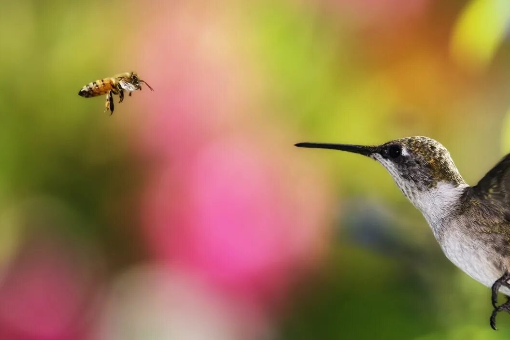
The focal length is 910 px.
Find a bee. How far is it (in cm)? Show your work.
Location: (114, 88)
Endpoints: (79, 95), (148, 82)
Apparent size = √((148 - 79)² + (95 - 82)²) = 70 px
Physical size ≈ 1.4 cm
Distance = focal length × physical size / apparent size = 910 × 1.4 / 70 = 18.2 cm
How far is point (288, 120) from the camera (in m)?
0.189
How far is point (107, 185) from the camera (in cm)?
17.9
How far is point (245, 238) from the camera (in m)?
0.187
